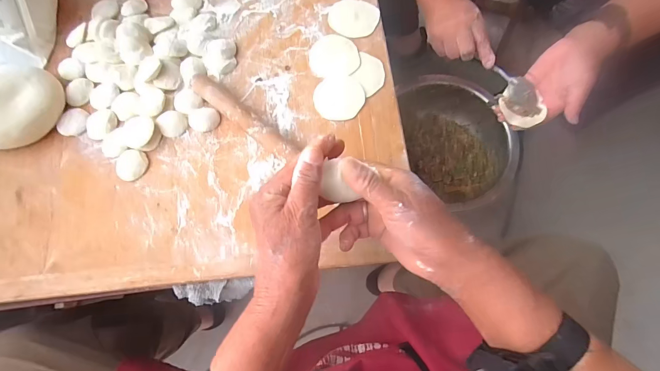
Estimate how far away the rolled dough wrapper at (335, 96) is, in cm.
45.3
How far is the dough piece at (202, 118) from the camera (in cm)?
44.1
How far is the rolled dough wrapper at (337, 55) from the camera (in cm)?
47.6
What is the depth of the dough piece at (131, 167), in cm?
42.1
